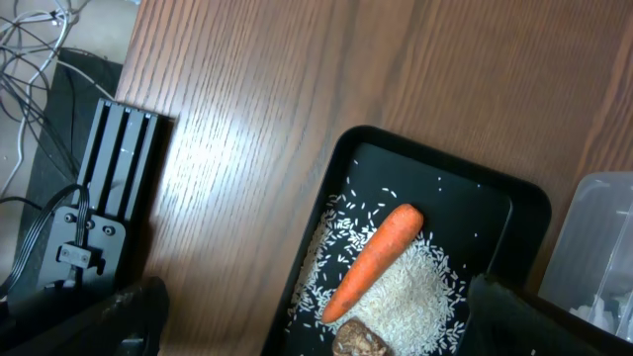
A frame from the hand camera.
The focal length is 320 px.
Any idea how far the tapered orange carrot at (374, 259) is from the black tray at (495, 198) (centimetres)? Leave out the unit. 12.8
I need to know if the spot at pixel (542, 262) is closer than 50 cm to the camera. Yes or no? Yes.
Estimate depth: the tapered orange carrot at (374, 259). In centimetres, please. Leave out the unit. 28.3
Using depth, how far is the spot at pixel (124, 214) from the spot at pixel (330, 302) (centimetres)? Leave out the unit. 20.5
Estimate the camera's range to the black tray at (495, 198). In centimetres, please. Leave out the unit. 29.8
